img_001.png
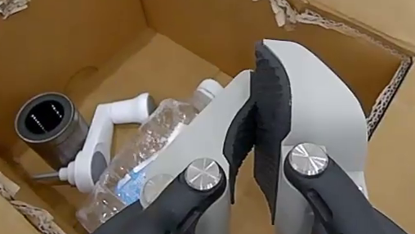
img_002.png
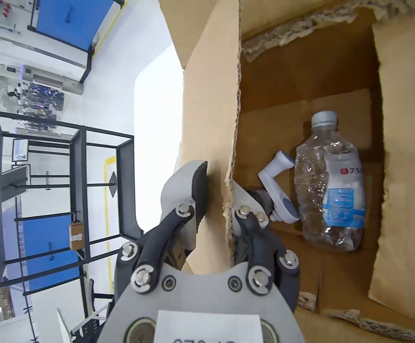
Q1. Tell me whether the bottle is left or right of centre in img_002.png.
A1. right

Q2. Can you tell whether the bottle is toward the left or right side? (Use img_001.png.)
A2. left

